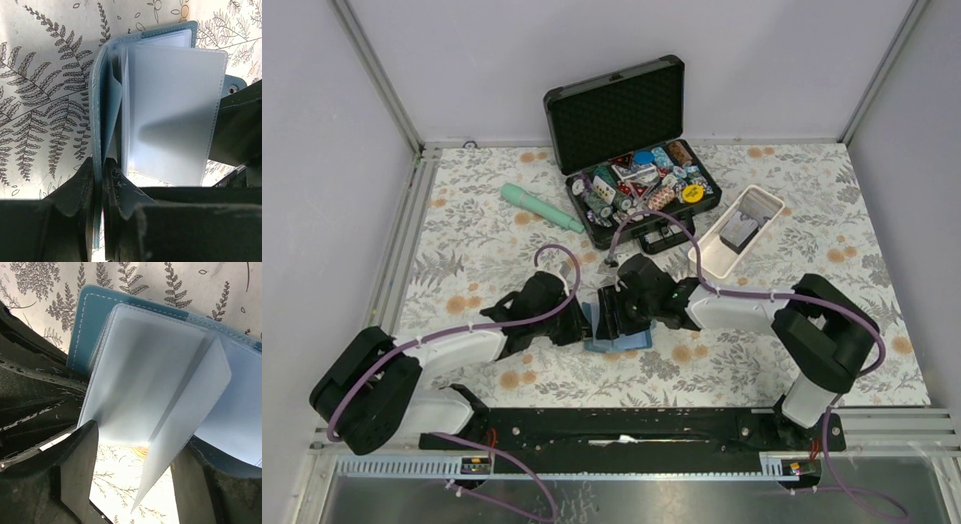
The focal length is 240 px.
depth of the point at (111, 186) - 94 mm
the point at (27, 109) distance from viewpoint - 124 mm
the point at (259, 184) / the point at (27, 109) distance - 147 mm
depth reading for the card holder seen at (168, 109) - 149 mm
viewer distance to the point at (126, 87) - 149 mm
